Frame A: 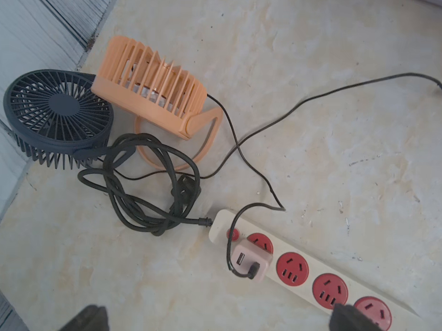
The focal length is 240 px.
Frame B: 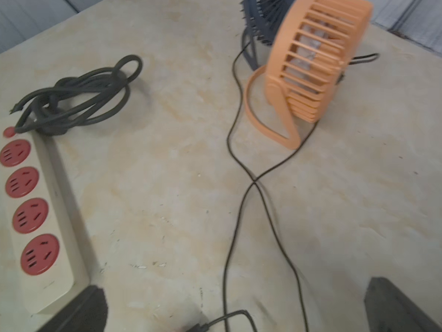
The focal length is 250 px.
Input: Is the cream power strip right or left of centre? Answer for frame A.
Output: right
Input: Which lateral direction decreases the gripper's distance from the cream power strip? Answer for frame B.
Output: left
